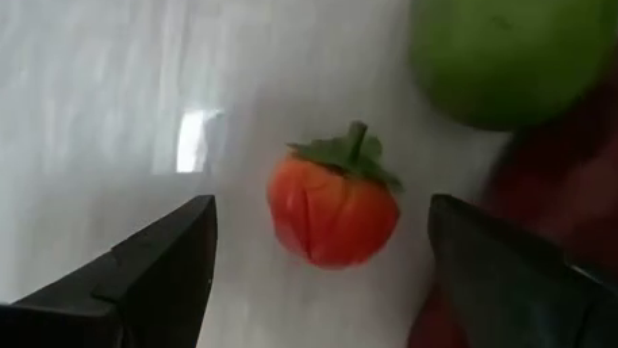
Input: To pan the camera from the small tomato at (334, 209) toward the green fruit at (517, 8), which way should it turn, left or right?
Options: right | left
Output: right
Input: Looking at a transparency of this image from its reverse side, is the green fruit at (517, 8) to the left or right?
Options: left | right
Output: left
